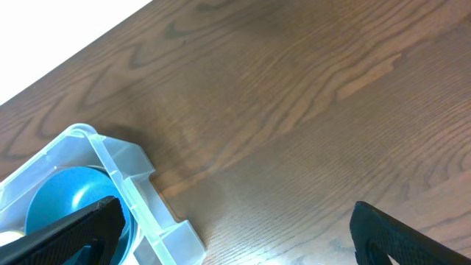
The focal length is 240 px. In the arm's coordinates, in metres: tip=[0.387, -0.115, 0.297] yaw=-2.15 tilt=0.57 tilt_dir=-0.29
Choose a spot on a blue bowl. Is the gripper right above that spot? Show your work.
Blue bowl: at (79, 185)
Where the gripper would land: (266, 174)
Offset right in the picture ≈ -0.305 m
Offset up in the picture ≈ -0.021 m
Picture right, in the arm's axes = (cos(yaw), sin(yaw)) = (cos(-2.15), sin(-2.15)) = (-0.547, -0.837)
Picture up, in the arm's axes = (-sin(yaw), cos(yaw)) = (0.837, -0.547)
Move = offset right × picture right + offset up × picture up = -0.305 × (-0.547, -0.837) + (-0.021) × (0.837, -0.547) = (0.149, 0.267) m
New position = tip + move = (0.387, -0.115) + (0.149, 0.267) = (0.536, 0.152) m
Length of the move = √(0.149² + 0.267²) = 0.306 m
Lined up (within 0.02 m)? 0.306 ≥ 0.02, so no
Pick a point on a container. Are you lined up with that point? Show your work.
Container: at (81, 147)
Where the gripper would land: (266, 174)
Offset right in the picture ≈ -0.268 m
Offset up in the picture ≈ 0.039 m
Picture right, in the arm's axes = (cos(yaw), sin(yaw)) = (cos(-2.15), sin(-2.15)) = (-0.547, -0.837)
Picture up, in the arm's axes = (-sin(yaw), cos(yaw)) = (0.837, -0.547)
Move = offset right × picture right + offset up × picture up = -0.268 × (-0.547, -0.837) + 0.039 × (0.837, -0.547) = (0.179, 0.203) m
New position = tip + move = (0.387, -0.115) + (0.179, 0.203) = (0.566, 0.088) m
Length of the move = √(0.179² + 0.203²) = 0.271 m
Lined up (within 0.02 m)? 0.271 ≥ 0.02, so no
